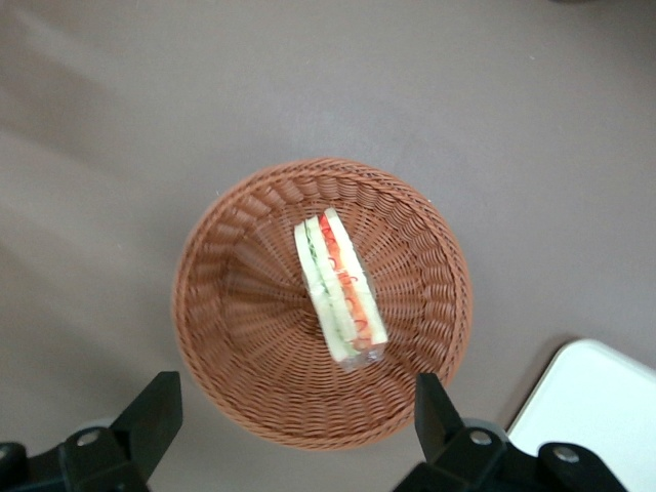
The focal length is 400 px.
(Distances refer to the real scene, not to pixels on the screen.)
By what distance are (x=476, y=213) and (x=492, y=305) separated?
10.6cm

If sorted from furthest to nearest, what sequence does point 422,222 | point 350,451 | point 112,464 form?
point 350,451, point 422,222, point 112,464

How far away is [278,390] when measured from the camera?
0.440m

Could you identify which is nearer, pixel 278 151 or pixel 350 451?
pixel 278 151

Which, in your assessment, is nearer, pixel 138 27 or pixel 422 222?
pixel 422 222

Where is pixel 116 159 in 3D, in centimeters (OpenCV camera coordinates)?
(-23.2, -10.0, 42.8)

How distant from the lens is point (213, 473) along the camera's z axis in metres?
0.468

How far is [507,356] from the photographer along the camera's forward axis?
45.2cm

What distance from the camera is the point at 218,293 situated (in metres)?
0.430

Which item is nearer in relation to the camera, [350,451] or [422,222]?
[422,222]

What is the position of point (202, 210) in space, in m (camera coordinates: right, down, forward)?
(-0.140, -0.045, 0.434)

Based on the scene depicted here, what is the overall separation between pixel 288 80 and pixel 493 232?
27.5cm

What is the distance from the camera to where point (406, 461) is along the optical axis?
1.529ft

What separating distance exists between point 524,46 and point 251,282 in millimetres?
381

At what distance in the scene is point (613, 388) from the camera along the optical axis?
45.2 cm

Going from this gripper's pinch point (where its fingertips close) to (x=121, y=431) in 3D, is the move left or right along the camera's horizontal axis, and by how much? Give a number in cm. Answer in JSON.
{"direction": "left", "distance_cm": 4.7}

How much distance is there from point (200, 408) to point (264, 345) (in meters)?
0.113

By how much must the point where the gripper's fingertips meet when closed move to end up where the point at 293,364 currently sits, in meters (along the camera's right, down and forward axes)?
(-0.029, 0.072, 0.275)

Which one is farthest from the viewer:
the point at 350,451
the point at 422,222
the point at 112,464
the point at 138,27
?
the point at 350,451

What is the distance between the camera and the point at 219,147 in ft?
1.399

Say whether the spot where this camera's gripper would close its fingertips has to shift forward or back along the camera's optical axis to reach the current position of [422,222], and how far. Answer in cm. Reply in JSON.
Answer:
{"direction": "forward", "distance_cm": 21.8}

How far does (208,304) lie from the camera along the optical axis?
1.377 ft

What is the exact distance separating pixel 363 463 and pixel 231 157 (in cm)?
38.3

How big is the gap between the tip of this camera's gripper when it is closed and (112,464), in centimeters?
8.2

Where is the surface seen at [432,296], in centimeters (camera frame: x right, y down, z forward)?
(10.7, 4.8, 42.1)

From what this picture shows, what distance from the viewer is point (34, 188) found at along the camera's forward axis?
16.99 inches

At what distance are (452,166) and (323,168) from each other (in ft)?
0.493
